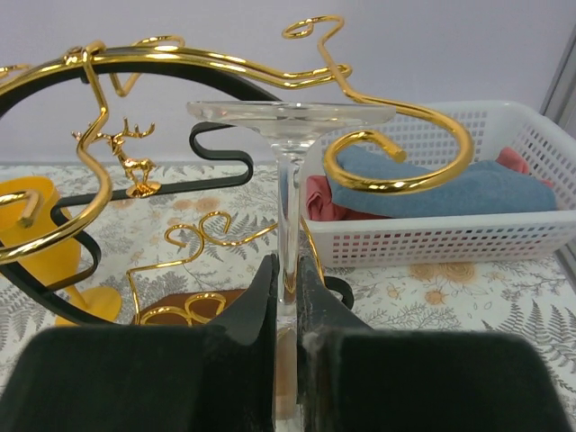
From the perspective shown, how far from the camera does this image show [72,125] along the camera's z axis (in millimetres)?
661

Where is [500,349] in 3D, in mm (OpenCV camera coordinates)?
(20, 12, 33)

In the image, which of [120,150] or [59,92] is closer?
[120,150]

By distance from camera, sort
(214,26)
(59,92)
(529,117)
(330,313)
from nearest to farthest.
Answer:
(330,313) < (529,117) < (214,26) < (59,92)

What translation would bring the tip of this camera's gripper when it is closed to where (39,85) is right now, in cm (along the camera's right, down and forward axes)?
(-13.3, -9.0, 3.6)

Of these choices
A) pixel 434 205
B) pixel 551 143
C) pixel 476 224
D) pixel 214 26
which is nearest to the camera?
pixel 476 224

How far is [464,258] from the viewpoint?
41.3 centimetres

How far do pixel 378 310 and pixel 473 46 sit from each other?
39.7 centimetres

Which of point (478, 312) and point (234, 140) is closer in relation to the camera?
point (478, 312)

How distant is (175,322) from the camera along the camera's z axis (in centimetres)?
37.4

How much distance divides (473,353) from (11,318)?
0.53 metres

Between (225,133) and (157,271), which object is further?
(225,133)

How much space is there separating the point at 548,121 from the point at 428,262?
0.25 meters

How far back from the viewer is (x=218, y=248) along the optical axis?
477 millimetres

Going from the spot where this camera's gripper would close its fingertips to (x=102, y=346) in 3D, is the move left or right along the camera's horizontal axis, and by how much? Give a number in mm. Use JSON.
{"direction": "left", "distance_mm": 17}

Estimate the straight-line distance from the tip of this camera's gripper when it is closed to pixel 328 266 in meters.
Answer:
0.29

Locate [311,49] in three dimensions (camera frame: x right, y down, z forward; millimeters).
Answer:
(31, -254, 523)

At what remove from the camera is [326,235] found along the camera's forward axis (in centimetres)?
35.2

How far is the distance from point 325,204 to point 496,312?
0.731 feet

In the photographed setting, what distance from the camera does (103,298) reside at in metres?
0.42

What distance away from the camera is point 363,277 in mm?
422

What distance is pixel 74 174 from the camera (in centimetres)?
65.8

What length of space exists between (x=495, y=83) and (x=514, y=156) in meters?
0.12

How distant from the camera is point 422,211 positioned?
0.36 metres

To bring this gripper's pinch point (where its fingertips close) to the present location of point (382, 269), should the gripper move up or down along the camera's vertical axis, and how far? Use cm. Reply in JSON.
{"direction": "down", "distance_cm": 4.1}

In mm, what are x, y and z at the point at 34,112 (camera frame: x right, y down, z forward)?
(-478, -201, 649)

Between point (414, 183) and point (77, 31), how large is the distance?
2.103ft
